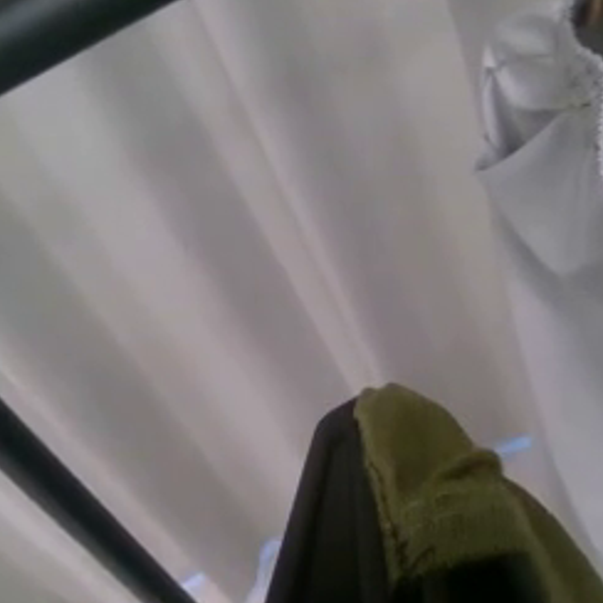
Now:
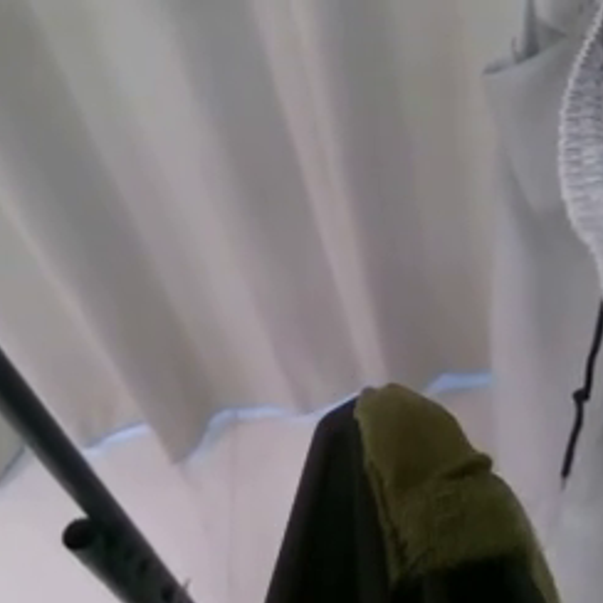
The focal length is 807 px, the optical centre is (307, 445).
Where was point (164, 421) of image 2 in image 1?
[216, 566]
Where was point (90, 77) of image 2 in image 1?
[85, 259]
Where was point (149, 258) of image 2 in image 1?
[170, 411]
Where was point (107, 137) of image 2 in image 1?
[110, 309]
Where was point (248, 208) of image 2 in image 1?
[255, 341]
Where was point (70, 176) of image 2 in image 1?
[82, 354]
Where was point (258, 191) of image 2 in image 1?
[261, 323]
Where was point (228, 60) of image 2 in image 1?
[210, 212]
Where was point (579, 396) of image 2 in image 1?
out of view
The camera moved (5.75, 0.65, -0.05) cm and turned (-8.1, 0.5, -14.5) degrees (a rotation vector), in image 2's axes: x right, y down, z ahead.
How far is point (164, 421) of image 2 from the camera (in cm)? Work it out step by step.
Match in image 1: (216, 566)
Lens distortion: small
Corrected for the turn = (216, 566) rotated by (8.1, -0.5, 14.5) degrees = (197, 425)
Disparity in x = 197 - 164 = 33 px
Pixels from centre = 197 - 307 = -110 px
Depth = (focal length · move right - pixels from centre · move ahead) / disparity = (807 · 5.75 - (-110) · (-0.05)) / 33 = (4640.25 - 5.5) / 33 = 4634.75 / 33 = 140.4 cm
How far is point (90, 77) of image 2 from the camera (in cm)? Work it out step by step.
Match in image 1: (85, 259)
Lens distortion: small
Corrected for the turn = (85, 259) rotated by (8.1, -0.5, 14.5) degrees = (138, 80)
Disparity in x = 138 - 90 = 48 px
Pixels from centre = 138 - 307 = -169 px
Depth = (focal length · move right - pixels from centre · move ahead) / disparity = (807 · 5.75 - (-169) · (-0.05)) / 48 = (4640.25 - 8.45) / 48 = 4631.8 / 48 = 96.5 cm
